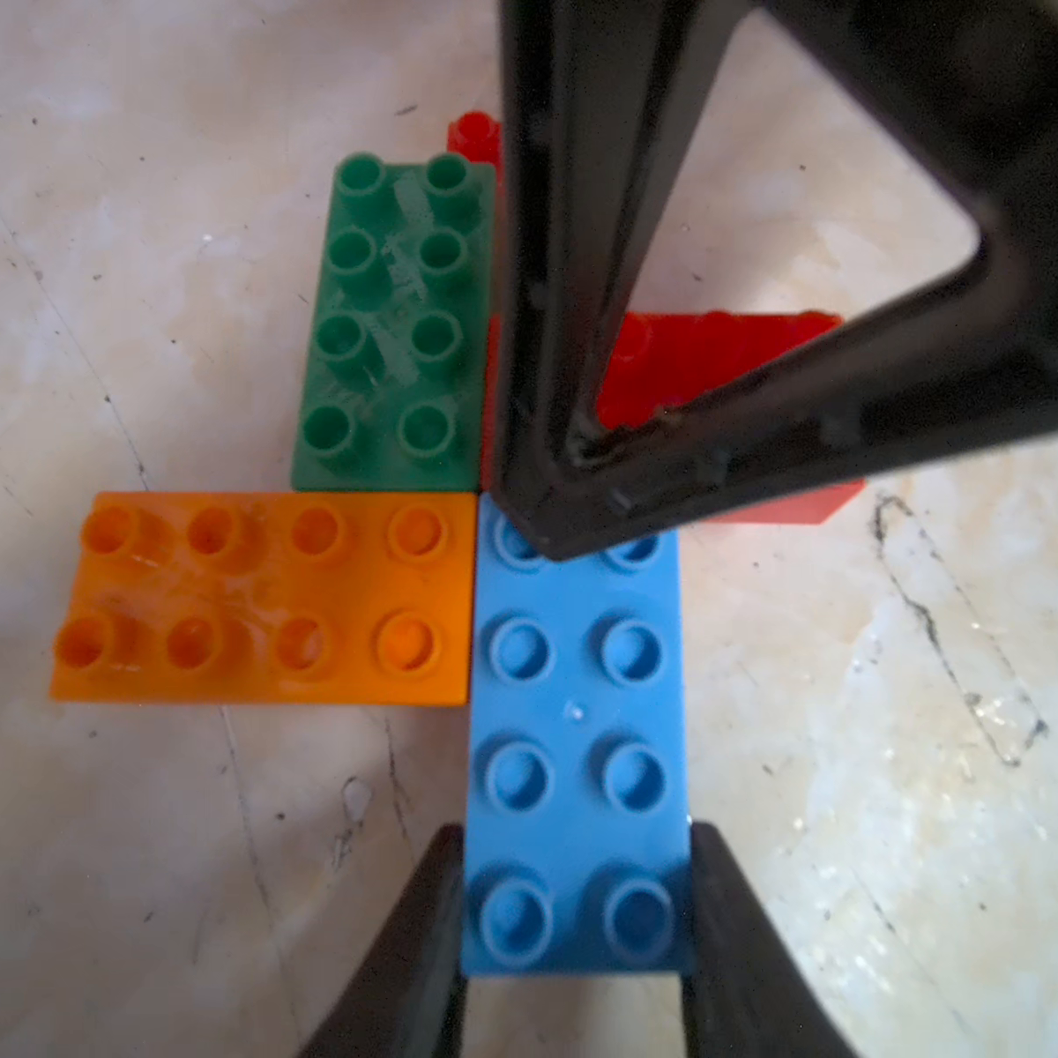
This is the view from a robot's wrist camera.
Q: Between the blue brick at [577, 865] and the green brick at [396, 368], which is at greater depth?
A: The green brick.
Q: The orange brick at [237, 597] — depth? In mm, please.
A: 90 millimetres.
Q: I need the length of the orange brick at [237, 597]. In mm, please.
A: 60 millimetres.
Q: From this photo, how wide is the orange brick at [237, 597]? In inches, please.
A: 1.2 inches.
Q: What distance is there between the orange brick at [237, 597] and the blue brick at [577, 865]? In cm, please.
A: 6.2 centimetres.
